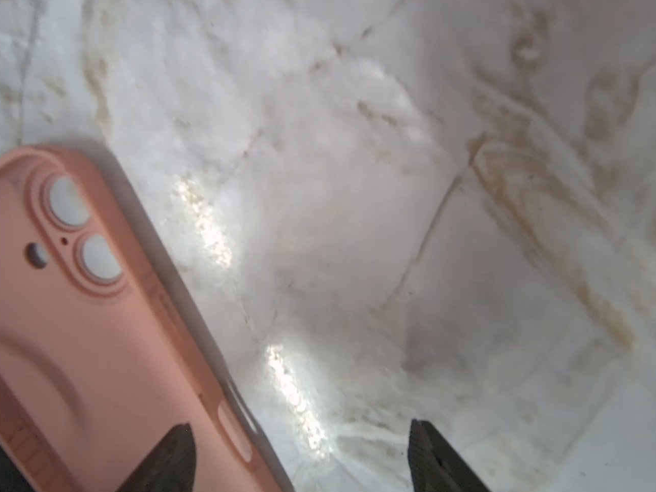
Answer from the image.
Prompt: For this image, determine the depth of the pink phone case at <60, 342>. Use inches.
Response: 4.1 inches.

Prompt: Let me know the depth of the surface at <116, 452>. Use inches.
Response: 4.6 inches.

Prompt: Does the camera see the surface at <232, 483> at a greater distance than the surface at <391, 77>? Write 1 for yes and 0 for no.
Response: 1

Prompt: Along the viewing direction, how far away is the surface at <485, 32>? Use inches.
Response: 3.5 inches.

